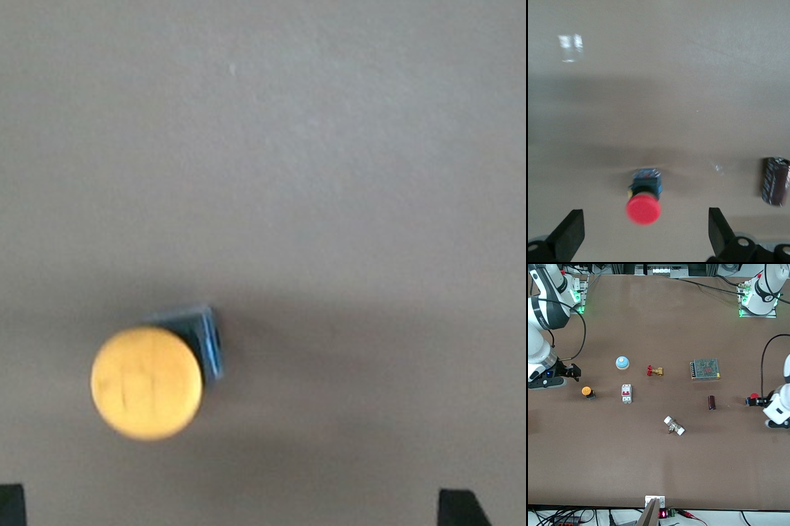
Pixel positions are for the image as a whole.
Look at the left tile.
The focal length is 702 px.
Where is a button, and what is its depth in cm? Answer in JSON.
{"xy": [149, 382], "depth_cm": 24.5}
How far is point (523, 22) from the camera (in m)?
0.308
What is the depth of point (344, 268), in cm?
31.8
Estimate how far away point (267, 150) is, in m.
0.315
